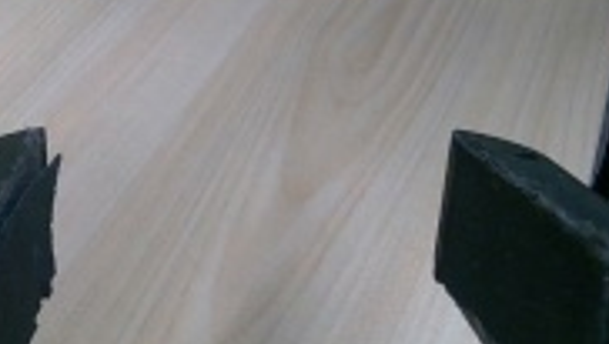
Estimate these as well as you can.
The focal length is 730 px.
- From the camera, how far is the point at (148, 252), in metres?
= 0.169
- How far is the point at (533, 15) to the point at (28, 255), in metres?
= 0.211
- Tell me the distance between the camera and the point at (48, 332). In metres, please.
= 0.153
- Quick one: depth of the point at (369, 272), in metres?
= 0.180
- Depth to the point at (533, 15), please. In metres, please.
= 0.254
